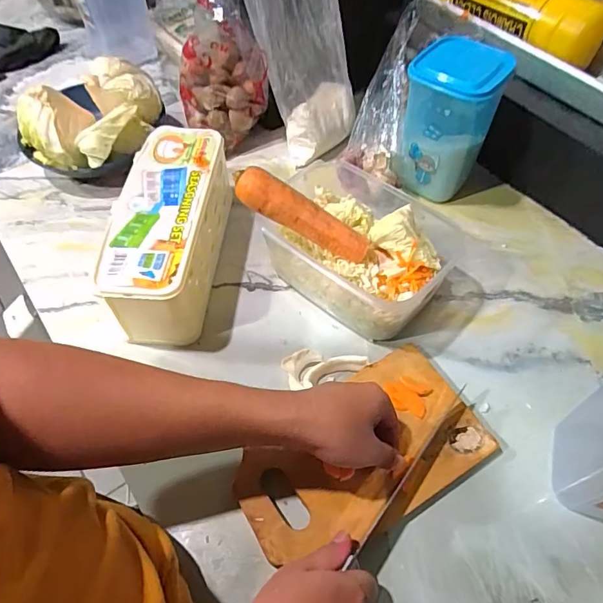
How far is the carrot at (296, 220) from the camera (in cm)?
47.2
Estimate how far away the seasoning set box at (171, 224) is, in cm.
52.9
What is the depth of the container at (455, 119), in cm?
56.6
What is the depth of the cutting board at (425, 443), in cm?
43.0
